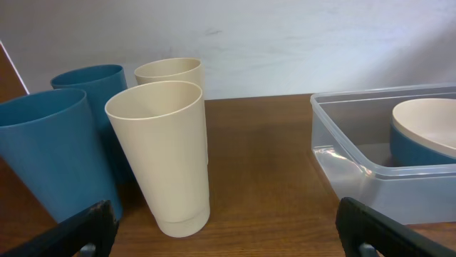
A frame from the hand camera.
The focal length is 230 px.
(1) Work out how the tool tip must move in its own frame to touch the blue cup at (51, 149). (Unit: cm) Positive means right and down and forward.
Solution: -16, 4, 11
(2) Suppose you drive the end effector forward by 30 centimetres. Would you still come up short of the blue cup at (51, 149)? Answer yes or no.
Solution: No.
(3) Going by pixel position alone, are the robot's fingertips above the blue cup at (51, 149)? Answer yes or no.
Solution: No.
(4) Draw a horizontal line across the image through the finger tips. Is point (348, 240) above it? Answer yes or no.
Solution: No.
